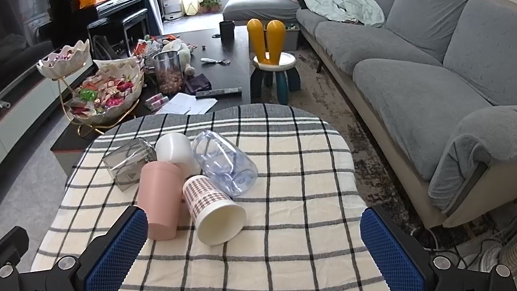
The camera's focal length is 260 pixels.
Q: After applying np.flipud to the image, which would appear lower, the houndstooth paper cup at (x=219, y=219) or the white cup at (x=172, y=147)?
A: the white cup
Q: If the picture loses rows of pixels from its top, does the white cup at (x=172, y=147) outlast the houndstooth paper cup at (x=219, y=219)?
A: no
